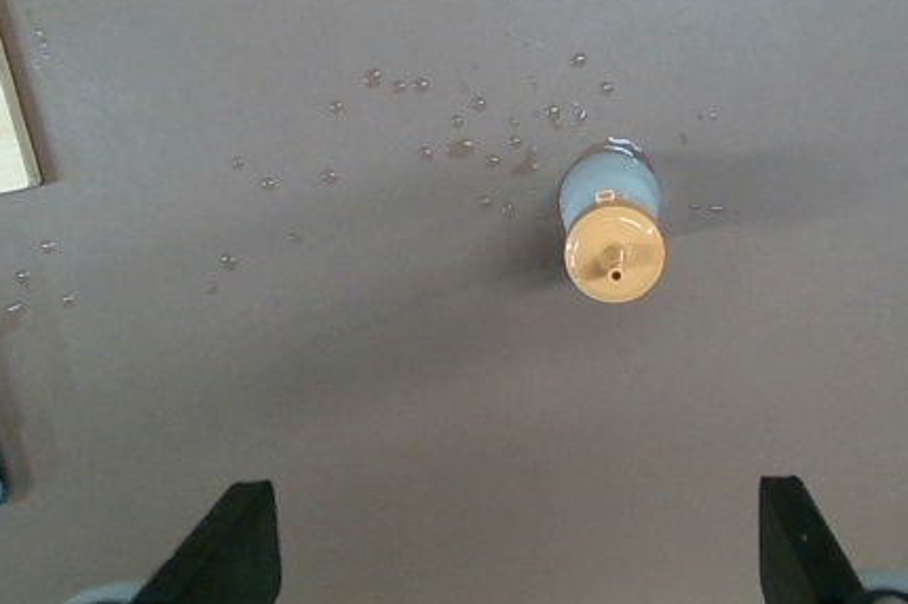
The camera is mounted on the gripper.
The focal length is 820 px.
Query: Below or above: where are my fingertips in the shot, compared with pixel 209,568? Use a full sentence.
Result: The fingertips appear above pixel 209,568 in the shot.
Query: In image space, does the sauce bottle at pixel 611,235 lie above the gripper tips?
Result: Yes.
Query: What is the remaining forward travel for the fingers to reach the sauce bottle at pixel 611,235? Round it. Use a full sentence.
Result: Moving straight along its axis, the tool tip reaches the level of the sauce bottle at pixel 611,235 after 10 in.
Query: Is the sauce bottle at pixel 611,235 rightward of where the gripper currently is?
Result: yes
